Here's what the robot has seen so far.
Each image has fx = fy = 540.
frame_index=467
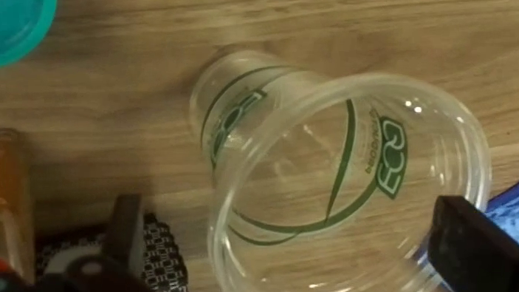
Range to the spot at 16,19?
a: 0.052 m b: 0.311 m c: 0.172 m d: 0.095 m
c
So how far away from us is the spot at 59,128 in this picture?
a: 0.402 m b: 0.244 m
b
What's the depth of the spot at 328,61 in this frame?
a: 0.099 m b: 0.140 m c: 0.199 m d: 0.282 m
d
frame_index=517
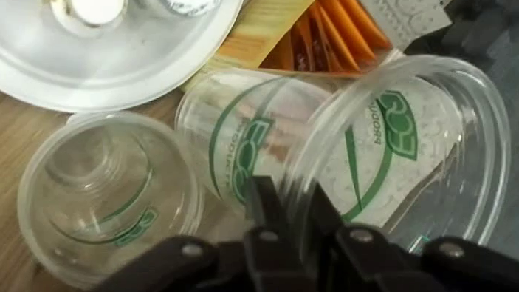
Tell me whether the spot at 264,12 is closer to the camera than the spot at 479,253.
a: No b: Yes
a
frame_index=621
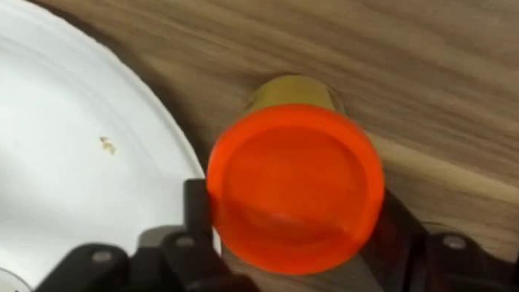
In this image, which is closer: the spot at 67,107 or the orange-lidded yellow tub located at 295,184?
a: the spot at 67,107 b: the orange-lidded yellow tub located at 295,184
b
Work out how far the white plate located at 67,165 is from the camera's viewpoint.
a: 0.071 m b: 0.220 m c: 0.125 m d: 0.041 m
b
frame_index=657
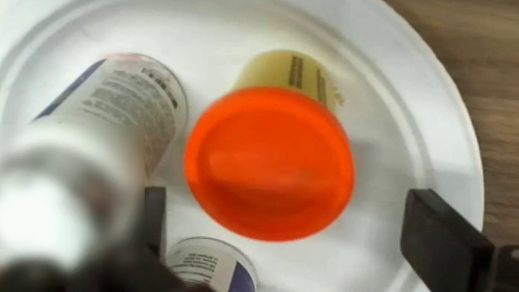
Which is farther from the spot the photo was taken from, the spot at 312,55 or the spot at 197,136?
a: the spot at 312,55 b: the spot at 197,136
a
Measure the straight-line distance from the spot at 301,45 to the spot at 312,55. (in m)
0.005 m
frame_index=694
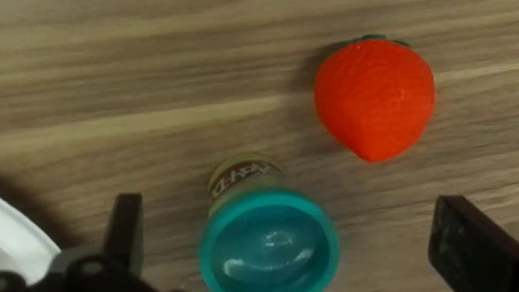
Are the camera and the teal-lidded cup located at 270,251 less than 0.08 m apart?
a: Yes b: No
b
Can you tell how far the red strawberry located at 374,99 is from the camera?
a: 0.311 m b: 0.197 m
b
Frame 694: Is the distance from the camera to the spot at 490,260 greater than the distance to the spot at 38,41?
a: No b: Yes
a
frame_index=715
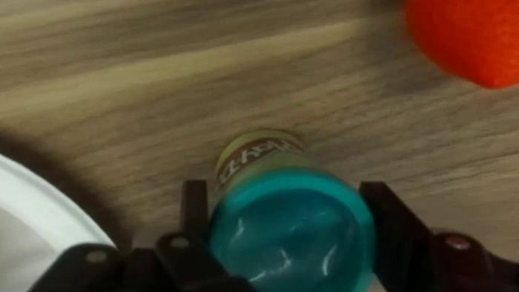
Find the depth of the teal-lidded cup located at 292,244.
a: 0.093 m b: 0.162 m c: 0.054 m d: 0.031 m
b
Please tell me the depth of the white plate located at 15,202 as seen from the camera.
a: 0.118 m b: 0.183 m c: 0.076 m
b
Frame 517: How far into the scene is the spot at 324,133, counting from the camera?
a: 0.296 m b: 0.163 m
b
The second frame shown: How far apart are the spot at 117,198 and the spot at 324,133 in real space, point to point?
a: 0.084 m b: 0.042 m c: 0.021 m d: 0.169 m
d
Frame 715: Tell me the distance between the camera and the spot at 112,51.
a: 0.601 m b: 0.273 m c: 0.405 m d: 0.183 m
d
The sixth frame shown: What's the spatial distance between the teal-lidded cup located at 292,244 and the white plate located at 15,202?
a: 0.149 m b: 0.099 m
b
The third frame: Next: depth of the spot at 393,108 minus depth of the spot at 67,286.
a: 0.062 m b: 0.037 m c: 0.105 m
c
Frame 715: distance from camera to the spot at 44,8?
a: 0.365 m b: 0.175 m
b
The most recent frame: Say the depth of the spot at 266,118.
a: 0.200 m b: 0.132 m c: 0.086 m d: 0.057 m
a
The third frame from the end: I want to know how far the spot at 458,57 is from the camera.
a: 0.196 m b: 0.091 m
a
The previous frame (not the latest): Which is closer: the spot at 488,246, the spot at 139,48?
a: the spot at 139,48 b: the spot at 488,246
b
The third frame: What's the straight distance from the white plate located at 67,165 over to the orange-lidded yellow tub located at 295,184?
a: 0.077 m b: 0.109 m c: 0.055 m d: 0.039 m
b
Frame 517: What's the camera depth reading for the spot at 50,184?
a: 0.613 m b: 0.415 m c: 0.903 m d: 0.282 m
d
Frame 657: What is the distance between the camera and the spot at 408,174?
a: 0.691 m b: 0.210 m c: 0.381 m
b
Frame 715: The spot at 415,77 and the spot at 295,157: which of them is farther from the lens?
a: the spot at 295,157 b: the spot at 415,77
b
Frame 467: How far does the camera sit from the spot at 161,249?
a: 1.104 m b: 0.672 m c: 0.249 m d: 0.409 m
c
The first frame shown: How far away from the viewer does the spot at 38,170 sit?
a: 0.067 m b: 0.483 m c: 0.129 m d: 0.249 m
d
